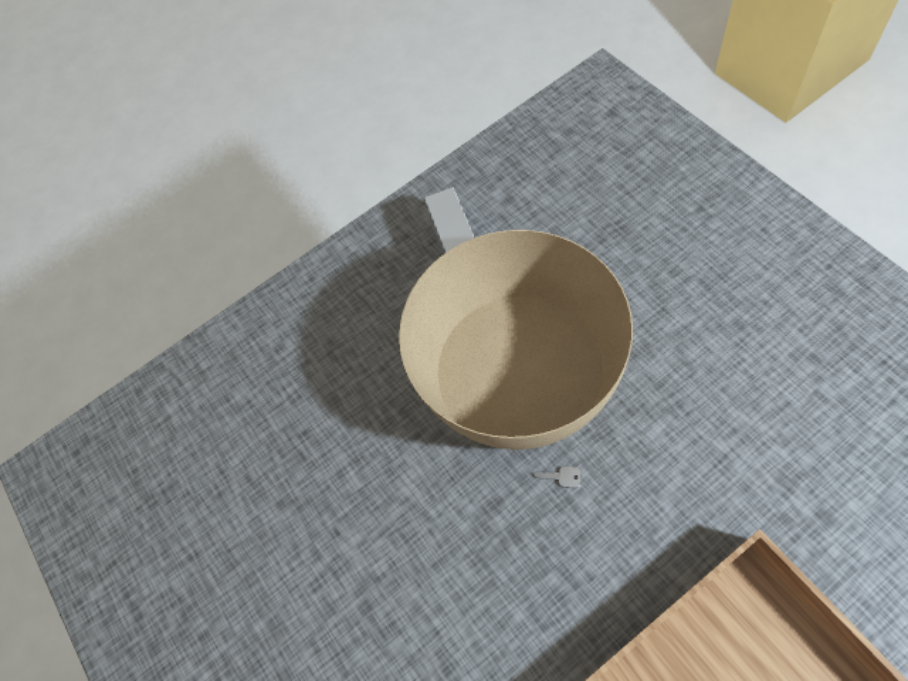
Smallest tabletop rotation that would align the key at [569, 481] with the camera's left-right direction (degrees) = 7 deg
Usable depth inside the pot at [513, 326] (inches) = 3.6 inches
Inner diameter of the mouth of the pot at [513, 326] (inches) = 8.0 inches
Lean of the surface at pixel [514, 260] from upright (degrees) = 12 deg
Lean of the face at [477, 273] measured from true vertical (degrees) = 13 deg
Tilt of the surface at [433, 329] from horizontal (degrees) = 73 deg
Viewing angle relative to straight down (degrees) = 27 deg
